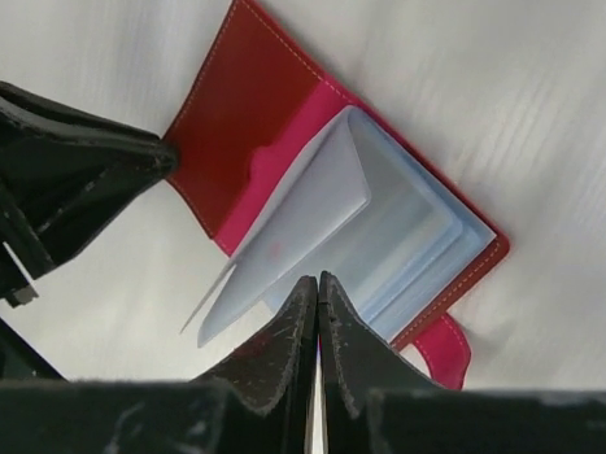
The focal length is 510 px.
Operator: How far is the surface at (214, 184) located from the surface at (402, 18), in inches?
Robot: About 4.6 inches apart.
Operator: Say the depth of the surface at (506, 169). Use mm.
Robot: Around 183 millimeters.
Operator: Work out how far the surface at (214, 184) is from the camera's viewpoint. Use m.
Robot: Approximately 0.252 meters.
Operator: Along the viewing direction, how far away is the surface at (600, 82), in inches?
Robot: I'd estimate 6.3 inches.
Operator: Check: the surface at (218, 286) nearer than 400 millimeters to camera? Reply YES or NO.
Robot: YES
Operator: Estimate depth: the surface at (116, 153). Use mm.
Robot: Maybe 229 millimeters.
